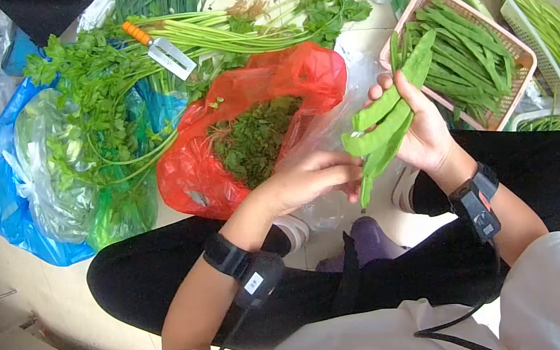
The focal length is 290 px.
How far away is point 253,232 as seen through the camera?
31.6 centimetres

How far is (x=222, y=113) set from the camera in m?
0.618

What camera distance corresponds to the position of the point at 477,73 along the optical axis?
0.468m

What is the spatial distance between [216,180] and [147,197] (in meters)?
0.184

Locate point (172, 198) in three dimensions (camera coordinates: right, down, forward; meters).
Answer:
(-0.224, 0.052, 0.578)

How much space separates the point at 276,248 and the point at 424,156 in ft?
1.327

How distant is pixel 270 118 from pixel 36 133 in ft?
1.822

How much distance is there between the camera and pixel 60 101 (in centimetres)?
49.3

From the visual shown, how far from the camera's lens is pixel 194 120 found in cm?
62.1

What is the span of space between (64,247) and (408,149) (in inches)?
34.33

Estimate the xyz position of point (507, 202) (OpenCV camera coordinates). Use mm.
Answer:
(262, 39, 260)

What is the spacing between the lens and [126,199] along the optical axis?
583 mm

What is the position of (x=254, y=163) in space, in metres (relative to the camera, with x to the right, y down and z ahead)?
(-0.059, -0.028, 0.681)

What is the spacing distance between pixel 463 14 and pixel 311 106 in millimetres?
428

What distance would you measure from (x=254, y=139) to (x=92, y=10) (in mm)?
683

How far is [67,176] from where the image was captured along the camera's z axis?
51.3 centimetres

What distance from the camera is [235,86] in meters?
0.554

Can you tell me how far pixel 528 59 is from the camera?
0.427m
